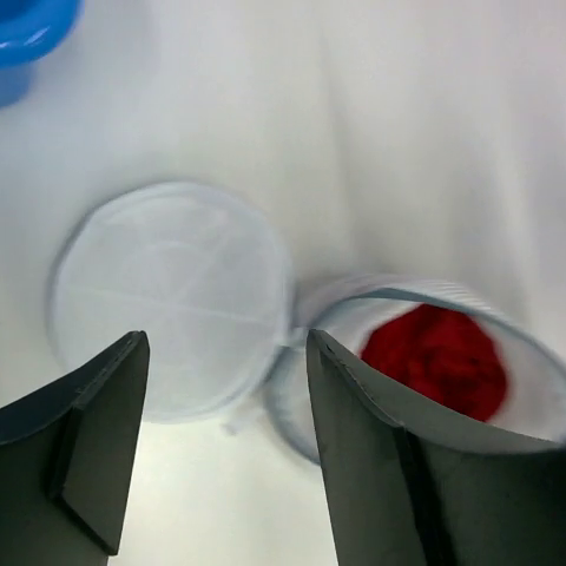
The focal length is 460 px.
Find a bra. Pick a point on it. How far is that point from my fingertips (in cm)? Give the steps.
Where the fingertips would meet: pixel (225, 343), depth ≈ 14.9 cm
Bra: pixel (435, 360), depth ≈ 32.1 cm
Forward = object depth - fingertip depth = 32.1 - 14.9 = 17.2 cm
Right of the fingertips ≈ 14.8 cm
Down from the fingertips ≈ 3.4 cm
Straight-line distance = √(forward² + right² + down²) = √(17.2² + 14.8² + 3.4²) = 22.9 cm
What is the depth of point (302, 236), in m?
0.362
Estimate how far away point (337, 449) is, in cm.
10.6
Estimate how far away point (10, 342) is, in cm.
30.5
